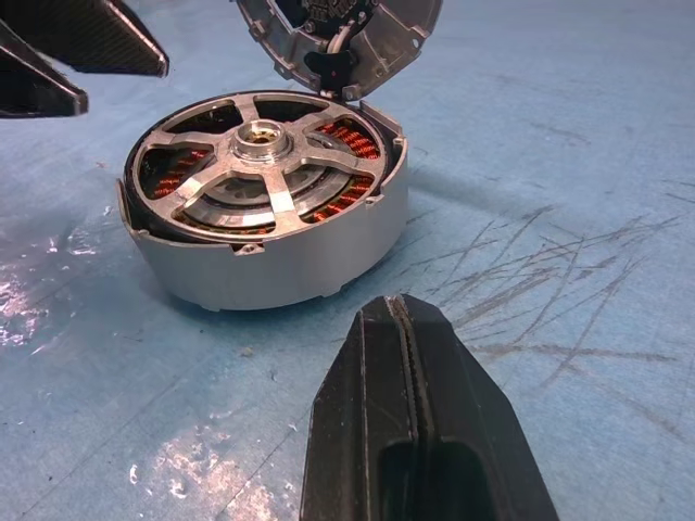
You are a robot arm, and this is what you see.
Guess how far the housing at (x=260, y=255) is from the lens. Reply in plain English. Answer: That's 11.6 centimetres.
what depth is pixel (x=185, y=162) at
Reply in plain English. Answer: Estimated at 14.8 centimetres.
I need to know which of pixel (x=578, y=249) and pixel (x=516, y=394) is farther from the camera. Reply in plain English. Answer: Farther: pixel (x=578, y=249)
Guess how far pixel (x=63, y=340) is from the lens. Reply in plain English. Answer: 14.1 centimetres or so.
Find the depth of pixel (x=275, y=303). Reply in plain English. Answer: It's roughly 12.8 centimetres from the lens.
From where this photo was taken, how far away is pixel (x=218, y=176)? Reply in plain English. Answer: It's 13.4 centimetres away.
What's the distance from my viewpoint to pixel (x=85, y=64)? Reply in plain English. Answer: It's roughly 12.2 centimetres from the lens.
